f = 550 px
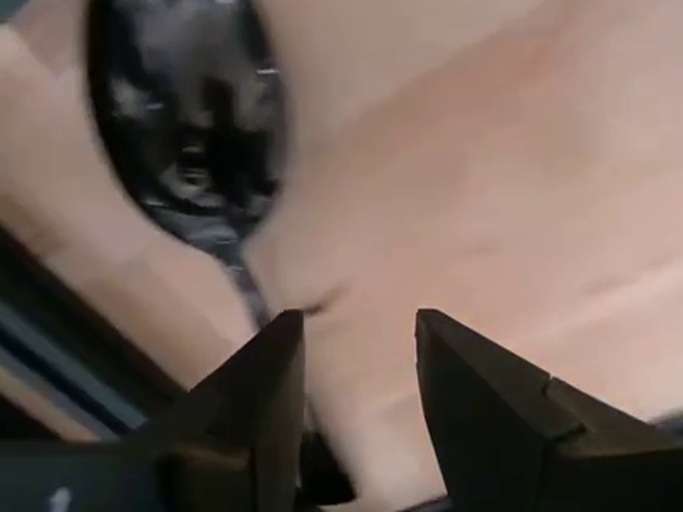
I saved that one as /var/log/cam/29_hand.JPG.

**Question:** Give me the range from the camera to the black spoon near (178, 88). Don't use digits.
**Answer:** twelve centimetres

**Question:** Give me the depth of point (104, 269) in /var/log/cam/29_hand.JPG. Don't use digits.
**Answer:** sixteen centimetres

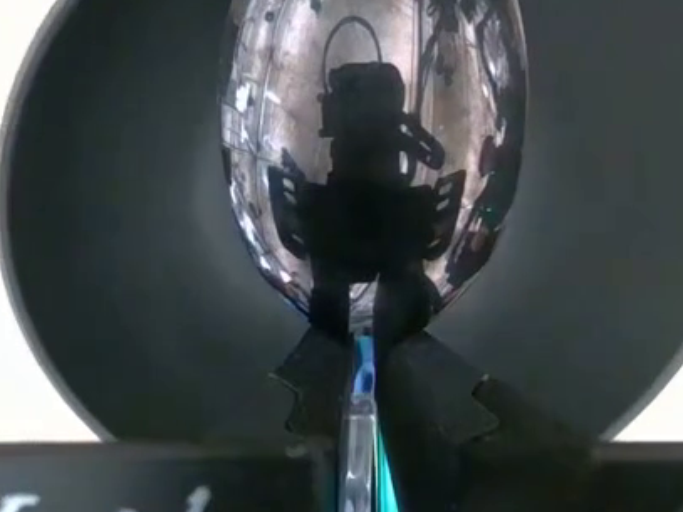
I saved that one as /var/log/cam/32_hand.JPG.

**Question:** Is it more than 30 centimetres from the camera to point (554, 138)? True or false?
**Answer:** false

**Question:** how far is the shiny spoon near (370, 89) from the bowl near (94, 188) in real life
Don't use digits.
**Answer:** seven centimetres

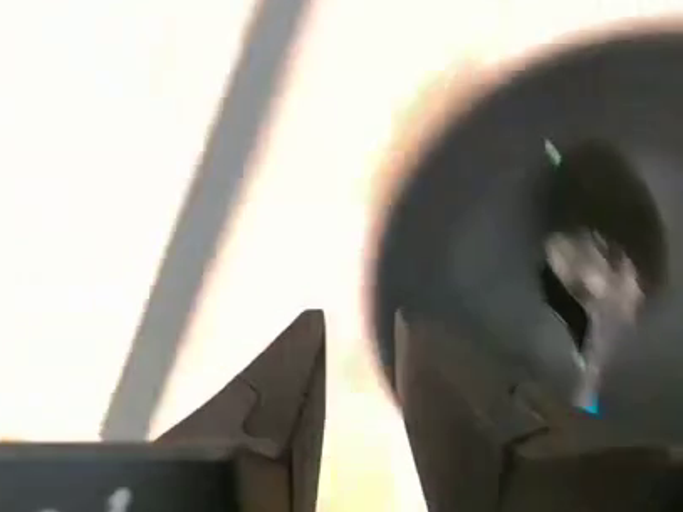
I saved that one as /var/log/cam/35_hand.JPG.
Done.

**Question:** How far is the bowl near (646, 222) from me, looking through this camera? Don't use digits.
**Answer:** nineteen centimetres

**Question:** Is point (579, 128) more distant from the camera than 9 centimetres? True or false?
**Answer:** true

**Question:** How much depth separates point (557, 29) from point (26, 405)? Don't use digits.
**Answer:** seven centimetres

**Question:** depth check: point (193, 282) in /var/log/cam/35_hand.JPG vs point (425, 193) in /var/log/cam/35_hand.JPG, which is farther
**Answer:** point (193, 282) in /var/log/cam/35_hand.JPG

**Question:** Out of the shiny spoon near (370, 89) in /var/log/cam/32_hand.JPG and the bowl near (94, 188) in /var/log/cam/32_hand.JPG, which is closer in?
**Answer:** the shiny spoon

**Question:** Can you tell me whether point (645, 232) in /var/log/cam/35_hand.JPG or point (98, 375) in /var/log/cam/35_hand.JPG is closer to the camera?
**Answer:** point (645, 232) in /var/log/cam/35_hand.JPG

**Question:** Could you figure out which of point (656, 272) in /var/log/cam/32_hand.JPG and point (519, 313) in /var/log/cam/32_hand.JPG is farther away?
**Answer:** point (519, 313) in /var/log/cam/32_hand.JPG

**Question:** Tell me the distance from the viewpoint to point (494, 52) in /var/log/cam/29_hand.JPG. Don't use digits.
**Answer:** thirteen centimetres

